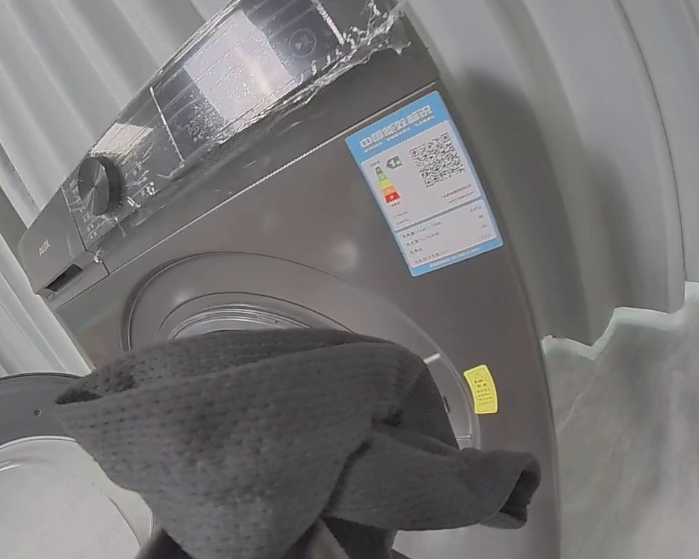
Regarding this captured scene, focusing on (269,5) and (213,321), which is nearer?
(269,5)

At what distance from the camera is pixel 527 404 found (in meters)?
0.305

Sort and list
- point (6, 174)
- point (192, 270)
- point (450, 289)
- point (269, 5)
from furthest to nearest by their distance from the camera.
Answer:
1. point (6, 174)
2. point (192, 270)
3. point (450, 289)
4. point (269, 5)

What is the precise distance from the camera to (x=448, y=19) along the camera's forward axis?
0.644 meters

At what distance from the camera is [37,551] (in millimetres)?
293

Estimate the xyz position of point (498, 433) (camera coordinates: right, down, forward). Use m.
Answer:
(0.144, 0.140, 0.327)

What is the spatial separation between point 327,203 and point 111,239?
0.788 ft

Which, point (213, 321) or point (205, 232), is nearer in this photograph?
point (205, 232)

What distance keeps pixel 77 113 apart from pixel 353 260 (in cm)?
108.5

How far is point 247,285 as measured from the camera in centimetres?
32.6

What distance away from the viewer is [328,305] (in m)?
0.314

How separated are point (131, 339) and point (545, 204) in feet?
2.733

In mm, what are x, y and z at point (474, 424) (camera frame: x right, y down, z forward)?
(121, 131, 330)

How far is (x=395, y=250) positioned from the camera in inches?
10.51

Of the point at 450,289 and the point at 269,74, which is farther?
the point at 450,289

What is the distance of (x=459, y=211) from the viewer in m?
0.243

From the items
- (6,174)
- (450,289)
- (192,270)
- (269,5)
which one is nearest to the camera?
(269,5)

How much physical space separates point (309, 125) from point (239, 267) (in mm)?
144

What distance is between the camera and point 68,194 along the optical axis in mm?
315

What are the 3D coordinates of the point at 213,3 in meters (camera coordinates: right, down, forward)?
(-0.276, -0.655, 0.670)

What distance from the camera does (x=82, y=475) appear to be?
0.354 meters

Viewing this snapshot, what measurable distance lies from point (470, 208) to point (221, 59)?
0.198 m

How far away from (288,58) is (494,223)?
6.72 inches
